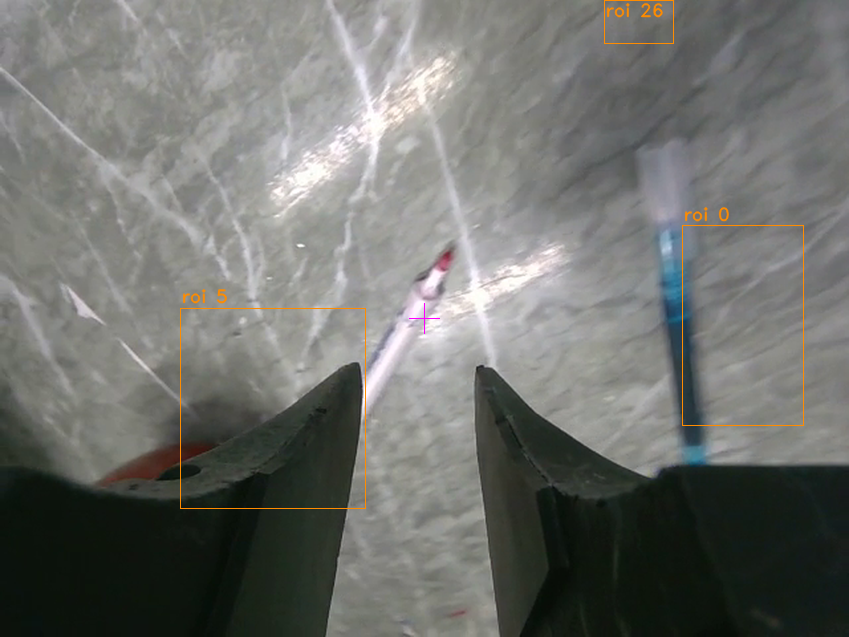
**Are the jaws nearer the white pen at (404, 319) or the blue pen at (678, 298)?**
white pen

